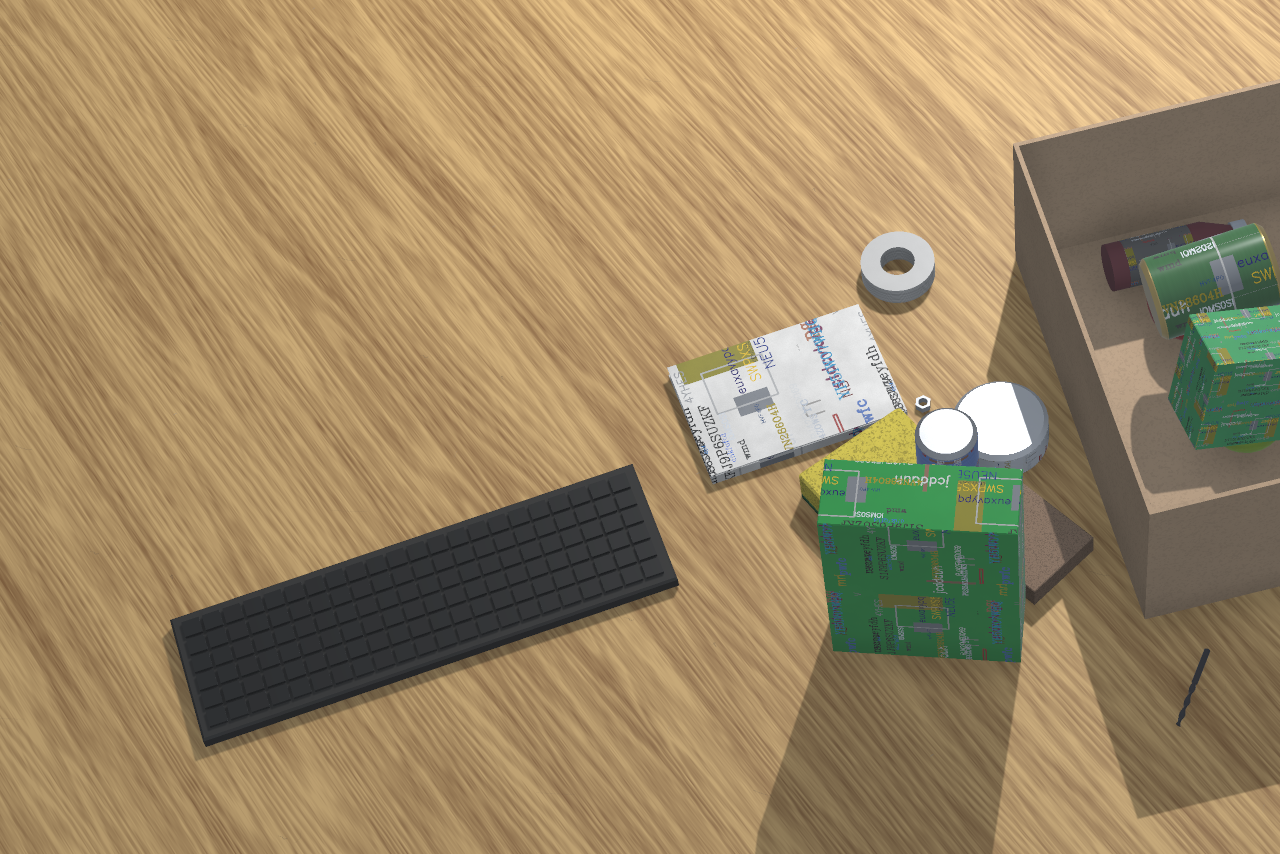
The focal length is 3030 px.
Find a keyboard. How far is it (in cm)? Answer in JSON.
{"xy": [421, 604], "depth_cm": 265.9}
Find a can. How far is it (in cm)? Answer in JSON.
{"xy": [1210, 278], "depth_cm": 260.0}
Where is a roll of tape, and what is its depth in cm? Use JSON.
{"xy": [901, 283], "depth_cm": 278.7}
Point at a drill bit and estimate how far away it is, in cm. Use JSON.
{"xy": [1193, 684], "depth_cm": 254.2}
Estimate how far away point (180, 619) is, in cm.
268.3
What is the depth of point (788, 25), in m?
2.999
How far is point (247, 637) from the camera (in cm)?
266.4
